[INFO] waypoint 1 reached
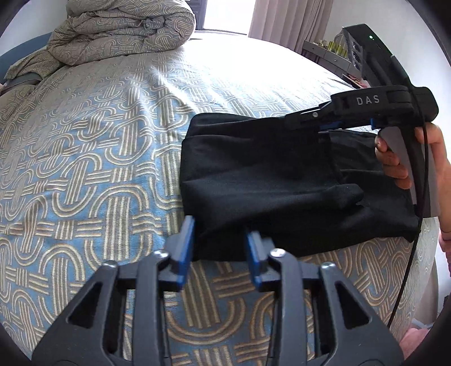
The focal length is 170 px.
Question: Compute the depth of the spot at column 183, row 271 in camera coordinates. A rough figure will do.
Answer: around 0.07 meters

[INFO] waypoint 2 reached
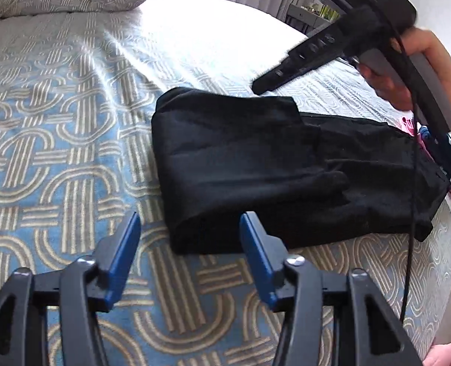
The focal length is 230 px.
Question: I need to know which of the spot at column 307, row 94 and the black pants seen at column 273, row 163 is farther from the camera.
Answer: the spot at column 307, row 94

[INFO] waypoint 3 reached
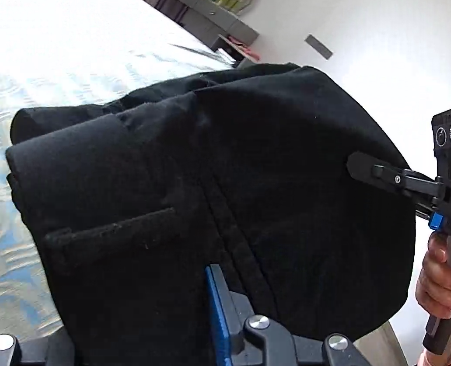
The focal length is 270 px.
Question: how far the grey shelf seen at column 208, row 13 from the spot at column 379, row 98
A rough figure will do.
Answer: around 1.82 meters

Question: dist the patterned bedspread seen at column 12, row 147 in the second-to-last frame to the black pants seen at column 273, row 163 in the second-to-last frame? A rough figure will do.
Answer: around 0.24 meters

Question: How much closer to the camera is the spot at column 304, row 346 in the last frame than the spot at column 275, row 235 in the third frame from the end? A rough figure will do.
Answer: 0.04 meters

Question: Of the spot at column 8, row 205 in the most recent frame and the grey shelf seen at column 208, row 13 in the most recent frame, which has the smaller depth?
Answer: the spot at column 8, row 205 in the most recent frame

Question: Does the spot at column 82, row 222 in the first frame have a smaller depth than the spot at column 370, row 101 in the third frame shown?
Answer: yes

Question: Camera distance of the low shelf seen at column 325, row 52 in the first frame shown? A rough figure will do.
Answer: around 1.70 meters

